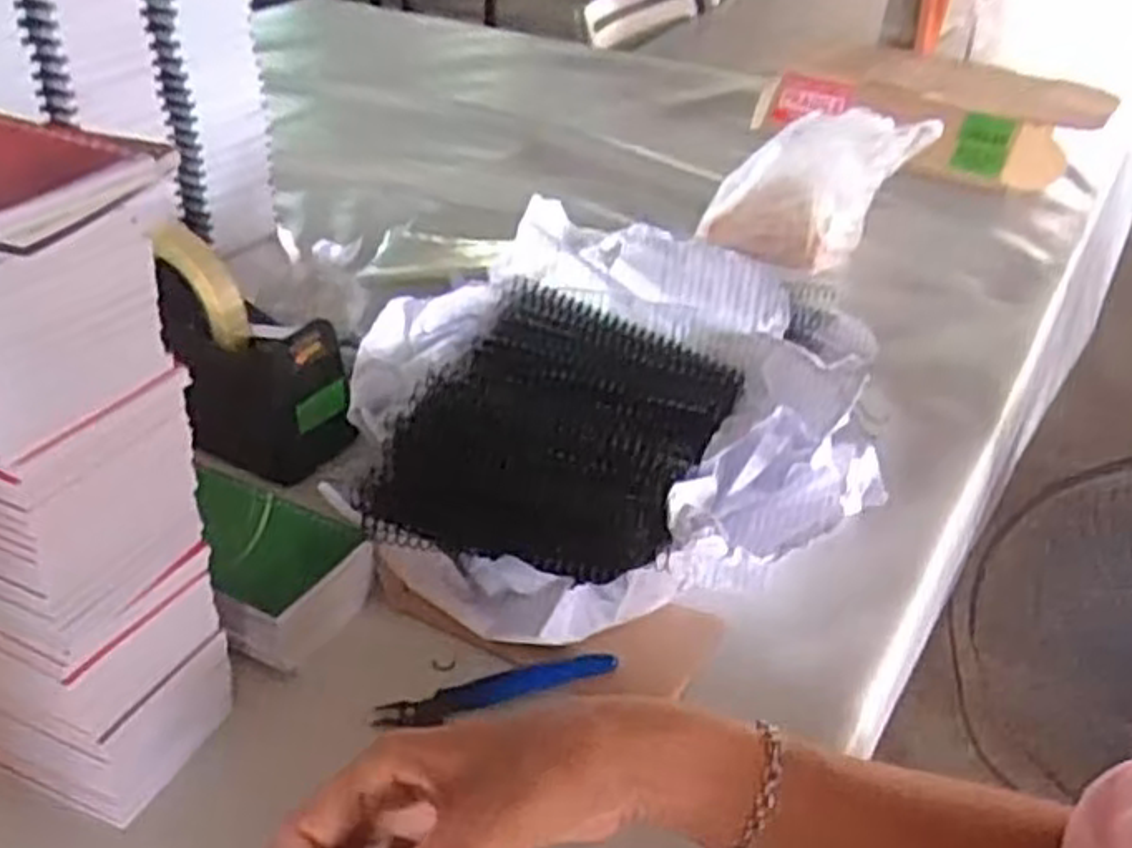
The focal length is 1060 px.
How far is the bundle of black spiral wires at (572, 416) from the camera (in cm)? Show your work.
Endpoints: (394, 418), (669, 542)
Actual size ≈ 17.9 cm
Size in pixels = √((669 − 394)² + (542 − 418)²) = 302 px
Distance = focal length × actual size ÷ size in pixels = 1060 × 17.9 ÷ 302 = 62.8 cm
